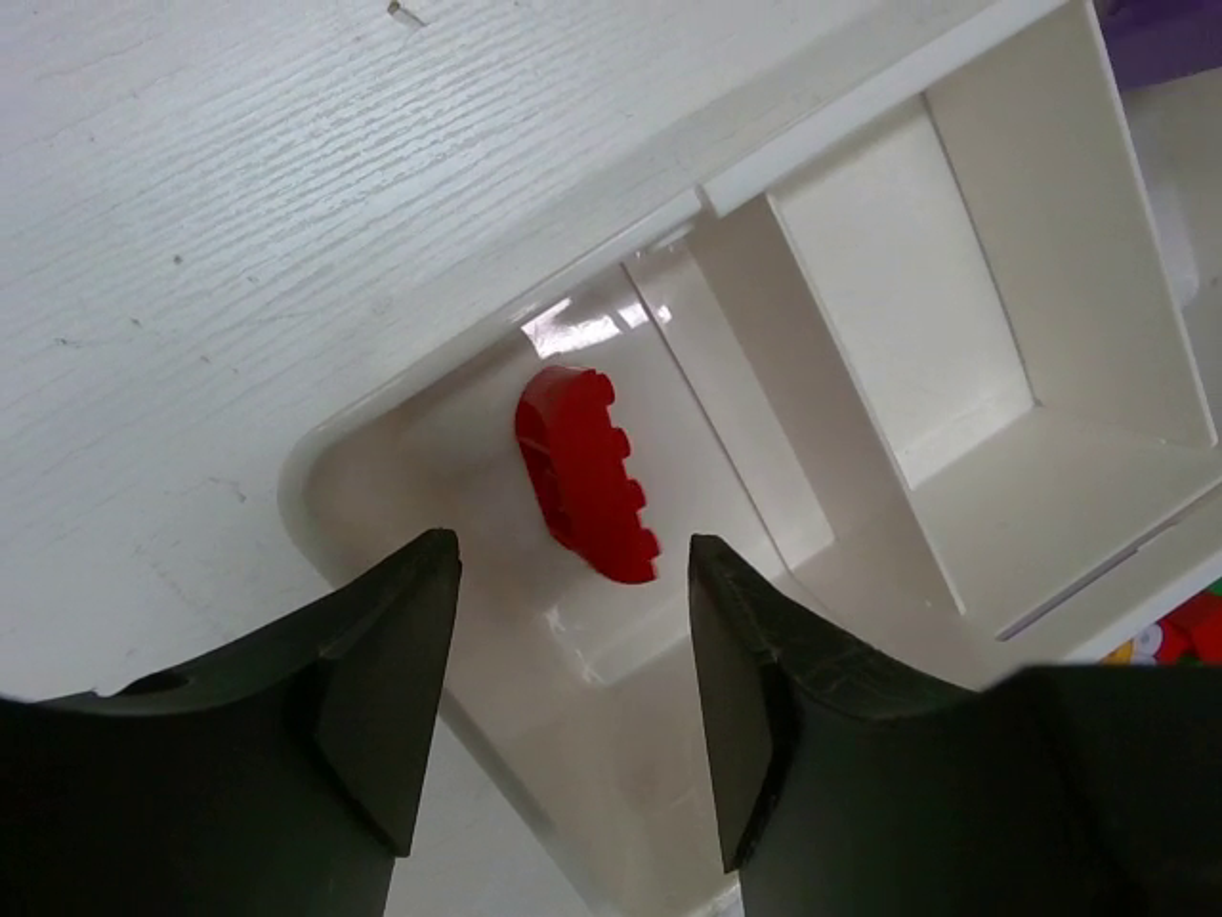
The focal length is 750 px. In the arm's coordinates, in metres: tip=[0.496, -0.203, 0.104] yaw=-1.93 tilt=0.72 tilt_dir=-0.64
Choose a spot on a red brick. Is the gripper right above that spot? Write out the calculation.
Red brick: pixel (583, 474)
Where the gripper would land: (515, 466)
Gap right in the picture: about 0.014 m
Gap up in the picture: about 0.004 m
Picture right, in the arm's axes = (cos(yaw), sin(yaw)) = (cos(-1.93), sin(-1.93)) = (-0.352, -0.936)
Picture up, in the arm's axes = (-sin(yaw), cos(yaw)) = (0.936, -0.352)
Move = gap right * picture right + gap up * picture up = 0.014 * (-0.352, -0.936) + 0.004 * (0.936, -0.352) = (-0.001, -0.015) m
Goal = tip + move = (0.496, -0.203) + (-0.001, -0.015) = (0.495, -0.218) m
Length of the move = sqrt((-0.001)^2 + (-0.015)^2) = 0.015 m
Lined up (within 0.02 m)? 0.015 < 0.02, so yes
